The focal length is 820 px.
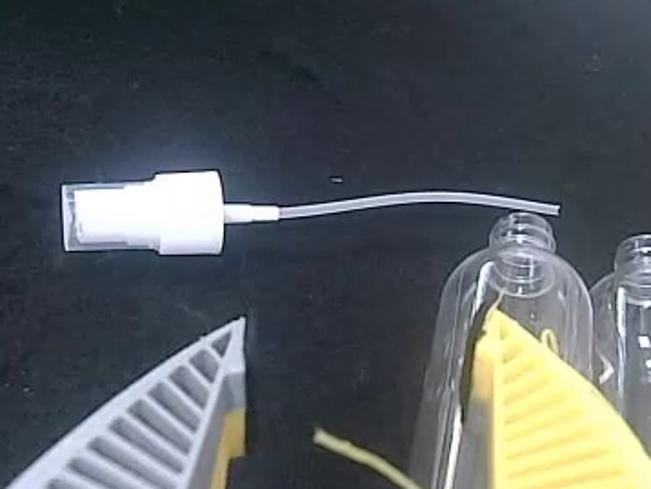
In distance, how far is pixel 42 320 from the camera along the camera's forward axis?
21.0 centimetres

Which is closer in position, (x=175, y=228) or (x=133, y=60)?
(x=175, y=228)

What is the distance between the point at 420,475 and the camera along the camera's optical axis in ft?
0.668

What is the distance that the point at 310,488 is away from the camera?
20.1 centimetres

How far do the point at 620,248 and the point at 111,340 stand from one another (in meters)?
0.167

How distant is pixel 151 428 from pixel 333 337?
5.05 inches

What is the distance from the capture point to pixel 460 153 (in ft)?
0.964

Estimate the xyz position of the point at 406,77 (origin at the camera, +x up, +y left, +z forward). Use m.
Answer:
(0.064, -0.031, 0.315)

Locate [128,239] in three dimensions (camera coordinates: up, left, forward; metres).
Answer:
(0.002, 0.053, 0.225)

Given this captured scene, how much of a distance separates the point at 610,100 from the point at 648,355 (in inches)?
6.61

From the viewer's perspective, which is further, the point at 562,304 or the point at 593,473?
the point at 562,304

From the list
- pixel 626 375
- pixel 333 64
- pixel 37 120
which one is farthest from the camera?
pixel 333 64

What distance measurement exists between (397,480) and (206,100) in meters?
0.140

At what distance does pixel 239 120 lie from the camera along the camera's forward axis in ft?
0.904

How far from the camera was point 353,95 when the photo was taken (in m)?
0.300

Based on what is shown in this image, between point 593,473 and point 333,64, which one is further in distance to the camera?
point 333,64

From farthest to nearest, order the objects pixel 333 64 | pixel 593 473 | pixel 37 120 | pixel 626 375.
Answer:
pixel 333 64 > pixel 37 120 > pixel 626 375 > pixel 593 473

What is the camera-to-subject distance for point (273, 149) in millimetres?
271

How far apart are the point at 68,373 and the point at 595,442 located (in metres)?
0.139

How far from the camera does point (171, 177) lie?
0.232 meters

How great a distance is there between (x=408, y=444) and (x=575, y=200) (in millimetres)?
124

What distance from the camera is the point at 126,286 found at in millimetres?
223

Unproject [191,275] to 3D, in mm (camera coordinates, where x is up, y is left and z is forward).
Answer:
(-9, 37, 231)
